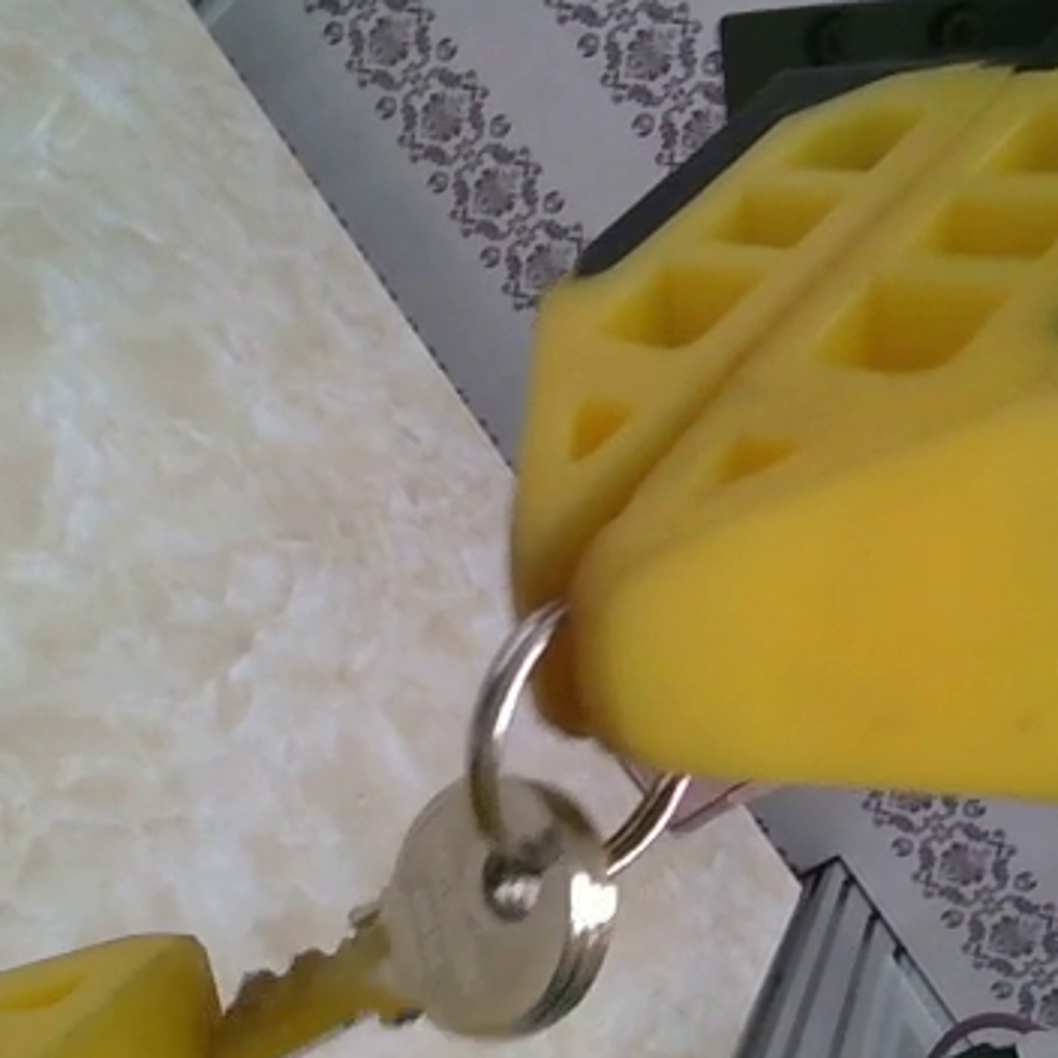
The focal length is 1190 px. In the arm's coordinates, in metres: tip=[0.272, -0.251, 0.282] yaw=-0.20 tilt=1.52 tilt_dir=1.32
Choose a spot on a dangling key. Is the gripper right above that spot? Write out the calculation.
Dangling key: pixel (485, 939)
Going straight down, the gripper lands at: (693, 1003)
Gap right in the picture ≈ -0.022 m
Gap up in the picture ≈ -0.008 m (as if seen from straight overhead; perspective puts the point's pixel above the landing spot)
Picture right, in the arm's axes = (cos(yaw), sin(yaw)) = (cos(-0.20), sin(-0.20)) = (0.980, -0.199)
Picture up, in the arm's axes = (-sin(yaw), cos(yaw)) = (0.199, 0.980)
Move = gap right × picture right + gap up × picture up = -0.022 × (0.980, -0.199) + (-0.008) × (0.199, 0.980) = (-0.023, -0.003) m
Goal = tip + move = (0.272, -0.251) + (-0.023, -0.003) = (0.249, -0.254) m
Length of the move = √((-0.023)² + (-0.003)²) = 0.023 m
Lined up (within 0.02 m)? 0.023 ≥ 0.02, so no
